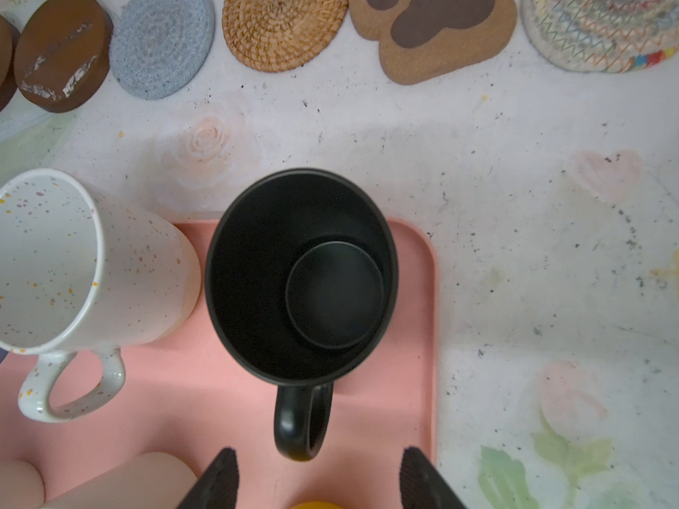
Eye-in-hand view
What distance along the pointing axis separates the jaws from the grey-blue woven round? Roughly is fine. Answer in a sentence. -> The grey-blue woven round is 0.27 meters ahead.
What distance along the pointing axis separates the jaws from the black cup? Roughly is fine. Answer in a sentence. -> The black cup is 0.14 meters ahead.
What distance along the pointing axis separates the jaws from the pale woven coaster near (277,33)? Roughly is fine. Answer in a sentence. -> The pale woven coaster near (277,33) is 0.24 meters ahead.
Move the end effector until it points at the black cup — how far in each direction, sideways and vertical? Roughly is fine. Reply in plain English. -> 0.01 meters to the left and 0.00 meters up to line up with the black cup.
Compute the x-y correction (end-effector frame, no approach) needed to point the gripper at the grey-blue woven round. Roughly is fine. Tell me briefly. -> Approximately 0.13 meters to the left and 0.15 meters up.
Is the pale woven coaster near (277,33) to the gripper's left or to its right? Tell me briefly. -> Left, judging by the image.
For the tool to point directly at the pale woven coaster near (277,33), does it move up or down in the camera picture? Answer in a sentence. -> Go up.
